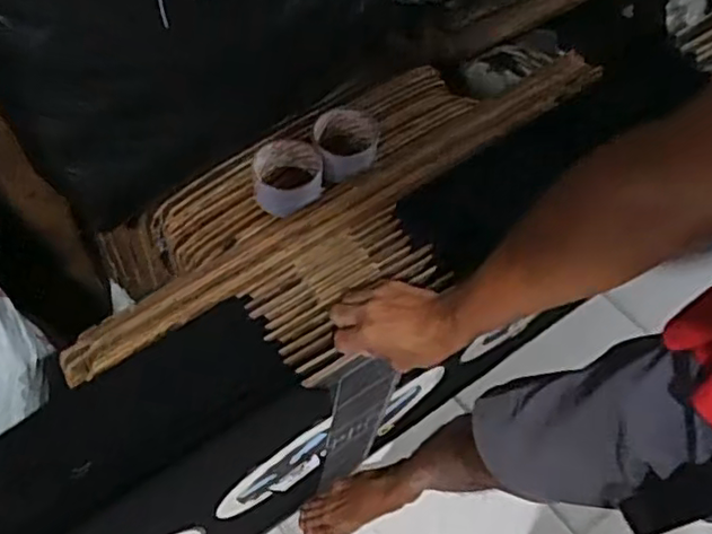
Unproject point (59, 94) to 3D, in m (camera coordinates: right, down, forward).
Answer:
(-0.288, -0.168, 0.614)

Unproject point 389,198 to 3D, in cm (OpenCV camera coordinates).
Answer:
(3.6, -8.2, 81.1)

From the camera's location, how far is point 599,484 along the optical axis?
2.224ft

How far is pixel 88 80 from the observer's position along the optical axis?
615 mm

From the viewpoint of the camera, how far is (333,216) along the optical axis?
775 millimetres

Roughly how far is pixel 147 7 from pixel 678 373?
529 mm

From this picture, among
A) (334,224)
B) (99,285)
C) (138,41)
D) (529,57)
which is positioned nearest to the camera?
(138,41)

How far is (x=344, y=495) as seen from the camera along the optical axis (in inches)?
46.88

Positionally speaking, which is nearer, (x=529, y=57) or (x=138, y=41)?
(x=138, y=41)

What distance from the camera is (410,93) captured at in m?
0.924

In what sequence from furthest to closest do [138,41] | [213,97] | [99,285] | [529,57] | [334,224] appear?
[529,57], [99,285], [334,224], [213,97], [138,41]

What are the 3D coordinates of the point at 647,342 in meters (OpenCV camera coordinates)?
(0.246, 0.063, 0.652)

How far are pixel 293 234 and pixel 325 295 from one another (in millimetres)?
79

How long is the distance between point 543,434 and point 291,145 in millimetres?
405

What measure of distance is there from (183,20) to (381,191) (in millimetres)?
311

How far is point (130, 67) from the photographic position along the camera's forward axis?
619 mm

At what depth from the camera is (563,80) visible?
93.4cm

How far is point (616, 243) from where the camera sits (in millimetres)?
459

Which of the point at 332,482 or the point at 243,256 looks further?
the point at 332,482

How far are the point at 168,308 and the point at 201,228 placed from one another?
139 mm

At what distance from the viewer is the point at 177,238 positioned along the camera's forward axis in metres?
0.781

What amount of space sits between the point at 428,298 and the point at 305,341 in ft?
0.470
